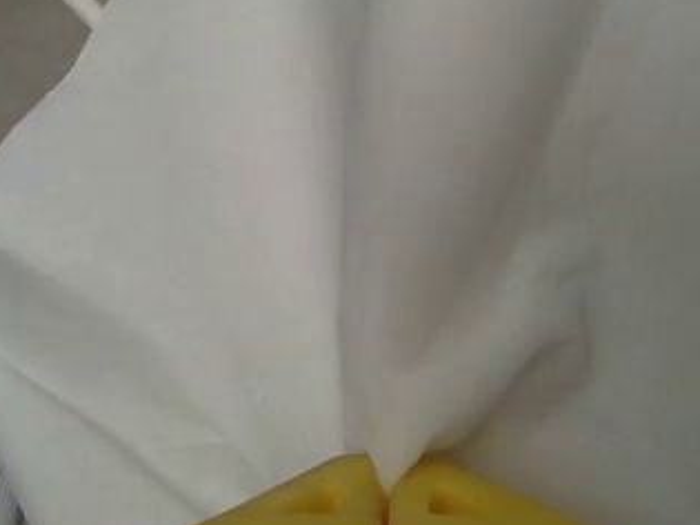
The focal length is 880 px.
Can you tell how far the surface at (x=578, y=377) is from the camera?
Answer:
10.1 cm
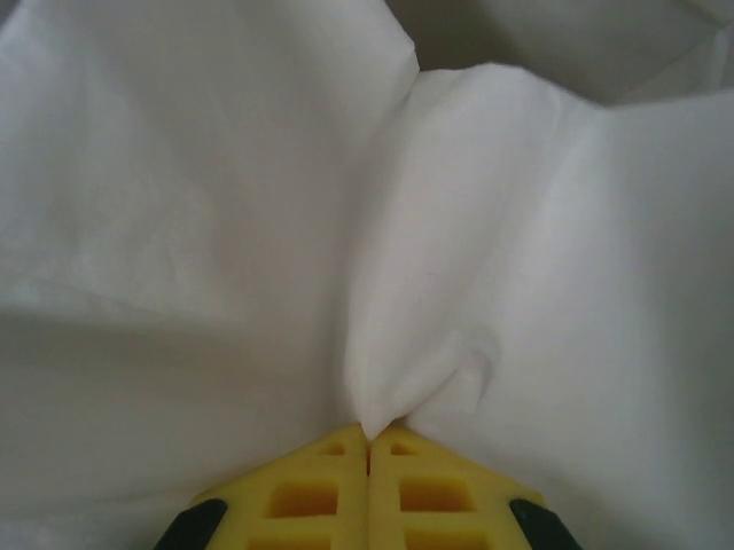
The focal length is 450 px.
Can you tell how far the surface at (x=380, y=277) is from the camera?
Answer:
9.2 cm
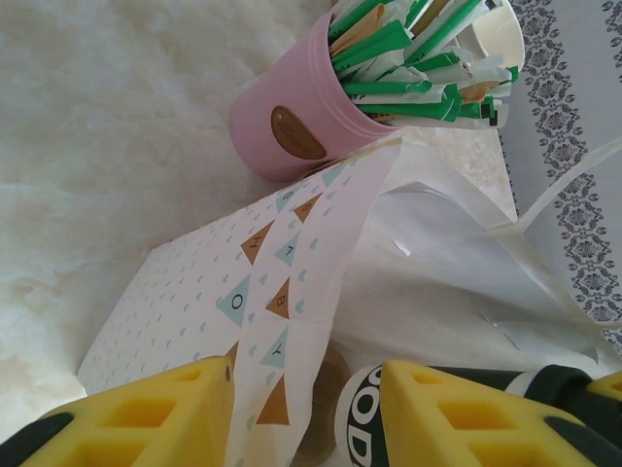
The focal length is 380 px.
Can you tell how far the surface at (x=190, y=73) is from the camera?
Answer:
36.6 cm
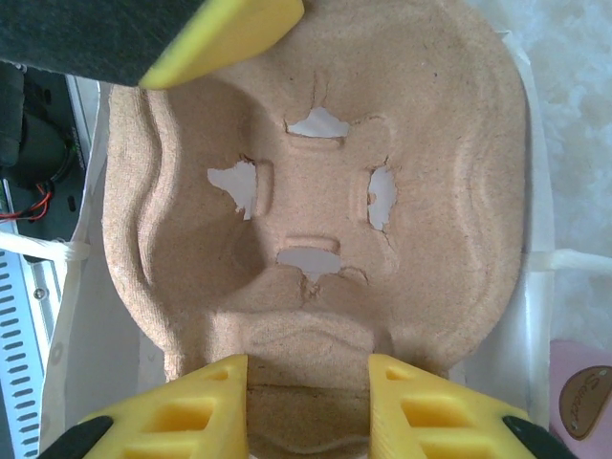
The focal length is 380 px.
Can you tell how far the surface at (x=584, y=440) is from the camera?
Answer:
25.8 cm
